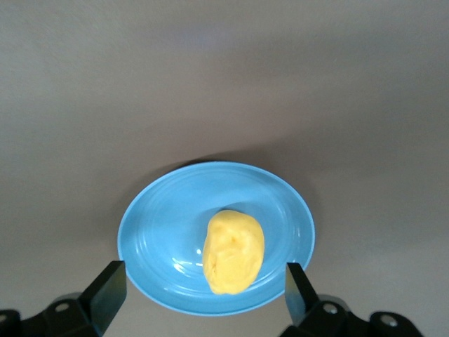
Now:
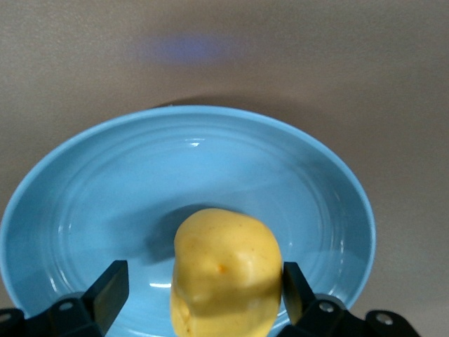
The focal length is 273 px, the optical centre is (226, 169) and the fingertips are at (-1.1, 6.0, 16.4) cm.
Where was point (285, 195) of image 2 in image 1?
[267, 204]
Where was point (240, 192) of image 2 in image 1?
[242, 201]
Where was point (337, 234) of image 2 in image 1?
[296, 227]
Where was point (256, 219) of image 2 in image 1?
[251, 216]
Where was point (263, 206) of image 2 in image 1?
[255, 209]
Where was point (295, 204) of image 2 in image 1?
[273, 209]
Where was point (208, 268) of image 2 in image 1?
[226, 239]
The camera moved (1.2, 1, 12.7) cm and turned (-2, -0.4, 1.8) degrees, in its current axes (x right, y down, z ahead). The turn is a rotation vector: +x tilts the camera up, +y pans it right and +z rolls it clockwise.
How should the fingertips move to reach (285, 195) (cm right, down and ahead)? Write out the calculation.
Match in image 1: (267, 204)
Lens distortion: small
With the camera's turn undone = (267, 204) rotated by (2, 0.4, -1.8) degrees = (270, 193)
Parallax in x = 270 − 285 = -15 px
Pixels from centre = 270 − 226 = 44 px
Depth = (focal length × move right − pixels from centre × move ahead) / parallax = (273 × 1.2 − 44 × 12.7) / (-15) = (327.6 − 558.8) / (-15) = -231.2 / (-15) = 15.4 cm
Right of the camera = (x − centre x) × depth / focal length = (285 − 226) × 15.4 / 273 = 3.3 cm
Down from the camera = (y − centre y) × depth / focal length = (195 − 169) × 15.4 / 273 = 1.5 cm
Offset = (right, down, depth) − fingertips = (3.3, 1.5, 15.4) − (-1.1, 6.0, 16.4) = (4.4, -4.5, -1.0) cm
Would closing now pinch that exact spot? no
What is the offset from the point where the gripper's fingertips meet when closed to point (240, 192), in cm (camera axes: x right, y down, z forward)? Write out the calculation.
Match in image 1: (242, 201)
Lens distortion: small
With the camera's turn undone = (242, 201) rotated by (2, 0.4, -1.8) degrees = (245, 191)
Parallax in x = 245 − 240 = 5 px, too small to triangulate
Depth by eye ≈ 14.8 cm
Right of the camera = (x − centre x) × depth / focal length = (240 − 226) × 14.8 / 273 = 0.8 cm
Down from the camera = (y − centre y) × depth / focal length = (192 − 169) × 14.8 / 273 = 1.2 cm
Offset = (right, down, depth) − fingertips = (0.8, 1.2, 14.8) − (-1.1, 6.0, 16.4) = (1.9, -4.8, -1.6) cm
Would closing now pinch that exact spot? no
